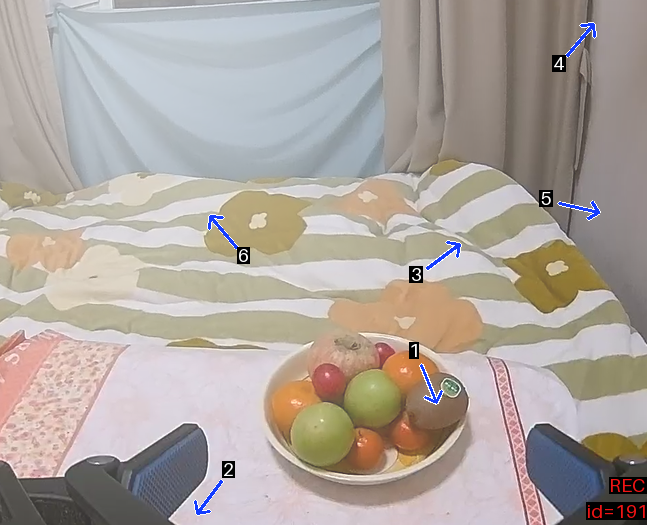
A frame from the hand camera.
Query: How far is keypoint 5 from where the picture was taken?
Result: Approximately 134.2 centimeters.
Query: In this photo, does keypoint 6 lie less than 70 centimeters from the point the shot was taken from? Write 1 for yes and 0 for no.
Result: 0
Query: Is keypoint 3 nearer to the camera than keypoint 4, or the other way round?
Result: Keypoint 3.
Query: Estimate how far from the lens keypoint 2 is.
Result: Approximately 39.1 centimeters.
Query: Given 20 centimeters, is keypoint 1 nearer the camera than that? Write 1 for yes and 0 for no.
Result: 0
